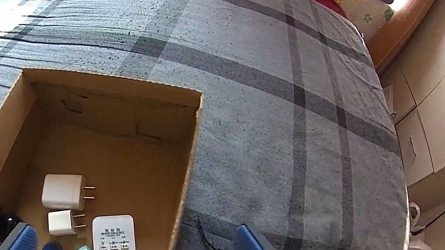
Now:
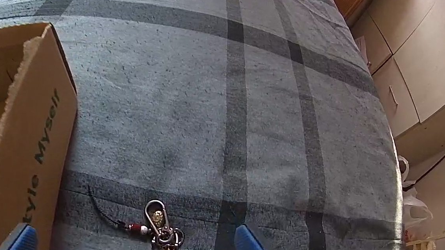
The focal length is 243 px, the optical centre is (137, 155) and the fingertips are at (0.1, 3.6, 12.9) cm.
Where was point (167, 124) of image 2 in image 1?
[253, 176]
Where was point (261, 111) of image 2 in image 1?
[315, 170]
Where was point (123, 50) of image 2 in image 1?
[218, 105]
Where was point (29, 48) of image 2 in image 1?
[198, 117]
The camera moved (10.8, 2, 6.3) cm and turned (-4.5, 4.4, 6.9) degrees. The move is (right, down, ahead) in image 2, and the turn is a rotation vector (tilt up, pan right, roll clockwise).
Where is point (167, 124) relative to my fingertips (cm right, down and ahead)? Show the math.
In image 1: (253, 176)
Lens distortion: too large to triangulate
Depth ~ 26.5 cm
Right of the camera = (x - centre x) * depth / focal length = (167 - 137) * 26.5 / 243 = 3.3 cm
Down from the camera = (y - centre y) * depth / focal length = (124 - 155) * 26.5 / 243 = -3.4 cm
Offset = (right, down, depth) - fingertips = (3.3, -3.4, 26.5) - (0.1, 3.6, 12.9) = (3.2, -7.0, 13.6) cm
Between the fingers? no
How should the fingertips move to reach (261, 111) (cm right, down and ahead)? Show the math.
In image 1: (315, 170)
Lens distortion: too large to triangulate
Depth ~ 27.4 cm
Right of the camera ~ 15.6 cm
Down from the camera ~ -5.5 cm
Offset = (right, down, depth) - fingertips = (15.6, -5.5, 27.4) - (0.1, 3.6, 12.9) = (15.5, -9.1, 14.5) cm
Between the fingers? no
